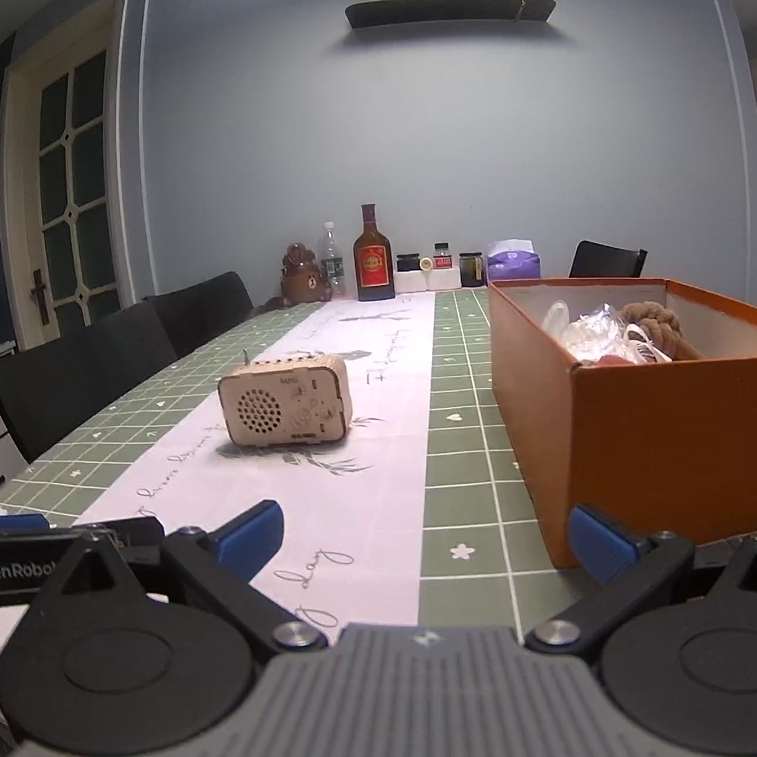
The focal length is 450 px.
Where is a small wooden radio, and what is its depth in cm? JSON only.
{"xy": [287, 407], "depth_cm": 37.6}
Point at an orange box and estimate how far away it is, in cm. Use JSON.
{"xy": [702, 440], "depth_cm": 19.3}
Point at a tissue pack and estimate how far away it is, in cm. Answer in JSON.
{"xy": [512, 262], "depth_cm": 117.2}
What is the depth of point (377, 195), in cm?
118.5
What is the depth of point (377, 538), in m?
0.266
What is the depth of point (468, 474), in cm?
32.8
